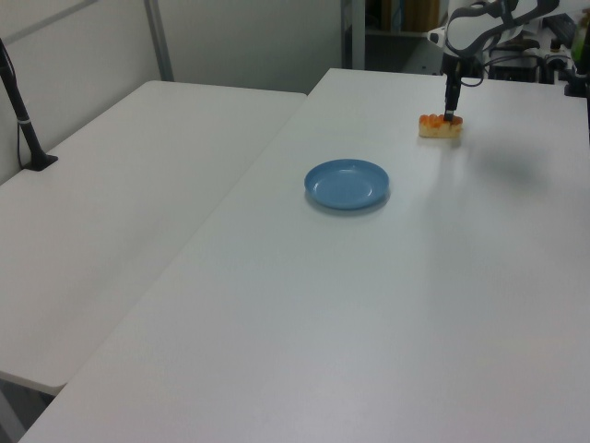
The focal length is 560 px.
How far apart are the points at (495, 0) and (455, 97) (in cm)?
24.0
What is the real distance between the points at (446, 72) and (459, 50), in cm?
17.6
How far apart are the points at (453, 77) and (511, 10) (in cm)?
29.5
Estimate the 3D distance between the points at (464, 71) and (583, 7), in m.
0.348
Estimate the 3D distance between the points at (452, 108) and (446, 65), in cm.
10.5
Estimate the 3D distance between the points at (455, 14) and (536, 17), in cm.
17.4
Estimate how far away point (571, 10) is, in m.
1.040
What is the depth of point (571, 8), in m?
1.032
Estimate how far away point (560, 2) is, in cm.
102.1
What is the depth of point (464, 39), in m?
1.169
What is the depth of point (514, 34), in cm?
122.1
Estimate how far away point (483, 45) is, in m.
1.168
